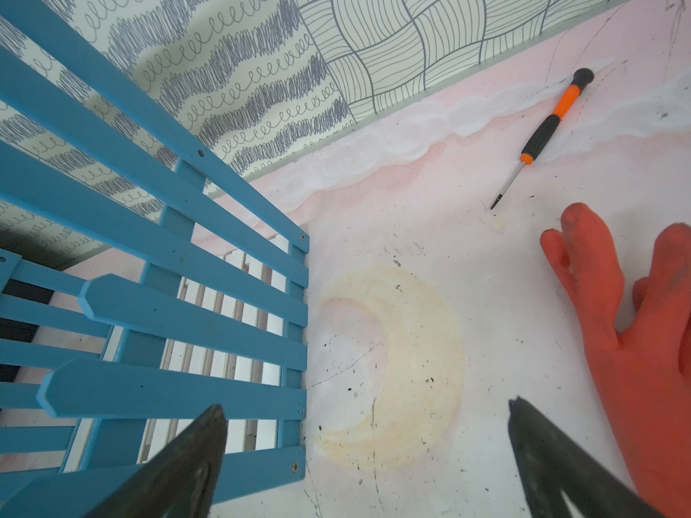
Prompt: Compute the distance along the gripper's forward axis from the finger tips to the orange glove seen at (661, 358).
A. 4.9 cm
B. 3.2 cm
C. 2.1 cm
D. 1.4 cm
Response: A.

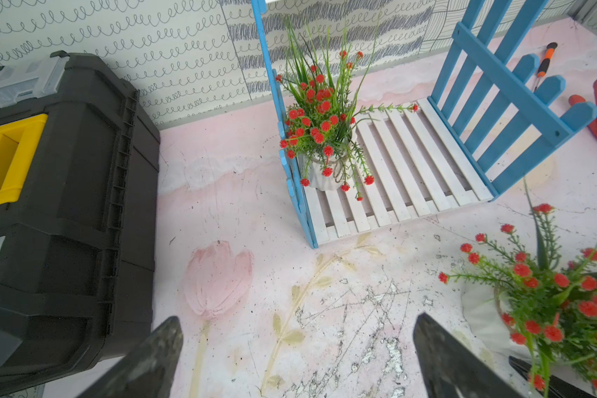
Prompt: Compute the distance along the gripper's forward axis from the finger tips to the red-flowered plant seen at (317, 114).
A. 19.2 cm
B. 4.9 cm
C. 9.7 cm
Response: A.

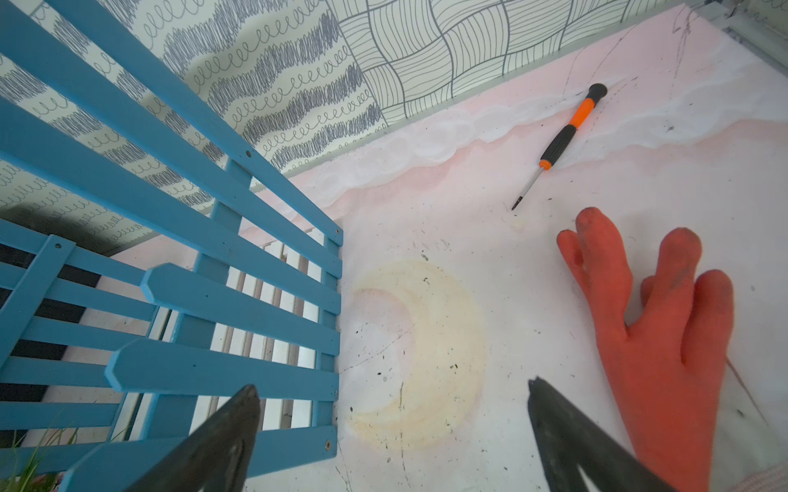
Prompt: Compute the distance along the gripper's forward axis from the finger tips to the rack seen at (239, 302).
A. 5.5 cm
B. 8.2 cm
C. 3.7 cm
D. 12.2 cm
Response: B.

